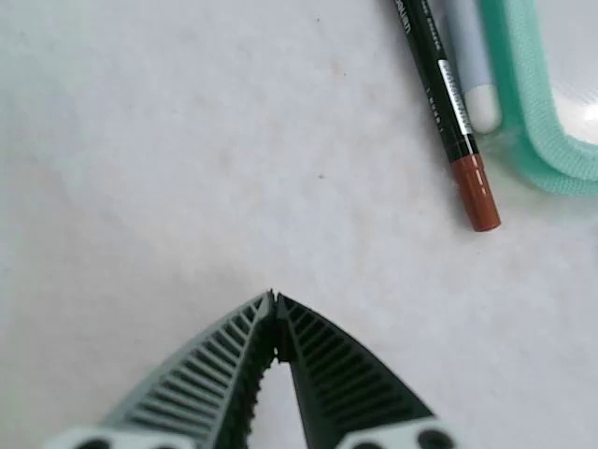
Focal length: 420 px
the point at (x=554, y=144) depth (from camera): 13.8 centimeters
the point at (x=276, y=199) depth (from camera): 15.0 centimeters
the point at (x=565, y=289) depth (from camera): 14.2 centimeters
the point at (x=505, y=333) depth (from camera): 14.0 centimeters
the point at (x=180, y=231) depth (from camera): 14.9 centimeters
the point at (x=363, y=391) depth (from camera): 9.0 centimeters
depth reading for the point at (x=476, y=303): 14.2 centimeters
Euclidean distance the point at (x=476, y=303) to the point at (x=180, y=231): 10.4 centimeters
